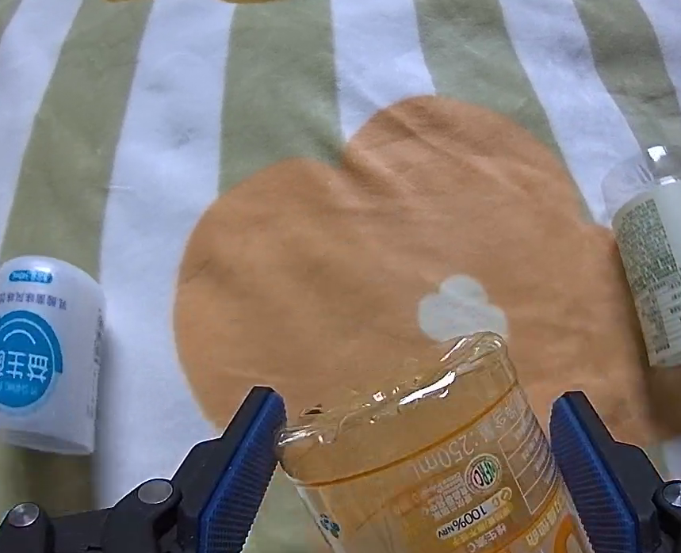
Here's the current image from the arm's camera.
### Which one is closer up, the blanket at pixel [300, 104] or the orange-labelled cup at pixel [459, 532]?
orange-labelled cup

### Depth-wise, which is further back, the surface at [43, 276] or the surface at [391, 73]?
surface at [391, 73]

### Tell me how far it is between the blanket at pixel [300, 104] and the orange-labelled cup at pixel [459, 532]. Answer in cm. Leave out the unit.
26.3

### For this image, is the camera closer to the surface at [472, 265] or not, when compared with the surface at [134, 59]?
yep

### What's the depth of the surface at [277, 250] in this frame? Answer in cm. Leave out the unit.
24.7

